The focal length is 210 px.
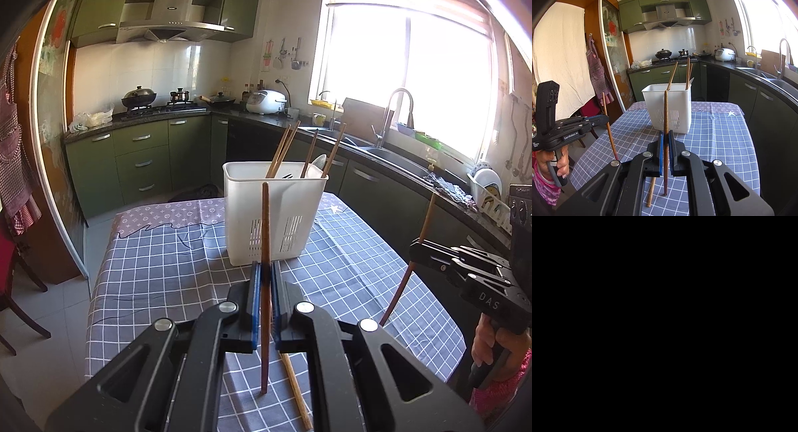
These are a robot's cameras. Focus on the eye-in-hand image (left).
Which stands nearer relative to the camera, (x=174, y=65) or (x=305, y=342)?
(x=305, y=342)

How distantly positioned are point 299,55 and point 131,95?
4.730 ft

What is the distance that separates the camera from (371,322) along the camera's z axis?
0.215ft

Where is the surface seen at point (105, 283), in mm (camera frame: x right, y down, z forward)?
(-261, 108, 251)

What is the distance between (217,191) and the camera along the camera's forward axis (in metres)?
1.938

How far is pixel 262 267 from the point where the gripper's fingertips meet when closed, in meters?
0.015

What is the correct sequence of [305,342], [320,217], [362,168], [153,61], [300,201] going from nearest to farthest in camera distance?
[305,342] → [300,201] → [320,217] → [362,168] → [153,61]

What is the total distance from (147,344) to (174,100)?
1993 mm

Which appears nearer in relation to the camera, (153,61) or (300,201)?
(300,201)

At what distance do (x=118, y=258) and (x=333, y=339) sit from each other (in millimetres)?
379

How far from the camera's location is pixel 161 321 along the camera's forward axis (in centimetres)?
6.7

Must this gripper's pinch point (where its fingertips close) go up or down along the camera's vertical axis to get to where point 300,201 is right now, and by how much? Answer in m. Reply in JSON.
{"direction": "up", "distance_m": 0.058}

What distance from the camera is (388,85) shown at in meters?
1.022

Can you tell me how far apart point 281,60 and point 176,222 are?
1835 mm

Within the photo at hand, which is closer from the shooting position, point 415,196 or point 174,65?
point 415,196

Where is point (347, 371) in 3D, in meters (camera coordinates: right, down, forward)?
(0.026, 0.048, 0.046)

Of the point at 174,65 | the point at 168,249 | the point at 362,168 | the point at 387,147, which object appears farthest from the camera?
the point at 174,65

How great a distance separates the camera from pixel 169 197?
5.730 feet

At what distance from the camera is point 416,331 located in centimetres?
23.2

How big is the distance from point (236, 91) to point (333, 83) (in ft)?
3.420

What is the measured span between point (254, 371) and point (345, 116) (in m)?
1.511

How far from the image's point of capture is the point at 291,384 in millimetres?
181

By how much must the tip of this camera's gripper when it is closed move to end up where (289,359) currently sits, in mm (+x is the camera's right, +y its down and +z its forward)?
(32, 140, 77)

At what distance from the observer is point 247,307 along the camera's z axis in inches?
3.22

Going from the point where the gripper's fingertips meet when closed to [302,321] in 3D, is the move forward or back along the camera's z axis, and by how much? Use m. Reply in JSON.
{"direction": "back", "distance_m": 0.056}

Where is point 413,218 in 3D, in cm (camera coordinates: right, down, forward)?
(61.7, 0.4, 68.4)

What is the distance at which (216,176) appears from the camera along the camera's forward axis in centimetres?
186.3
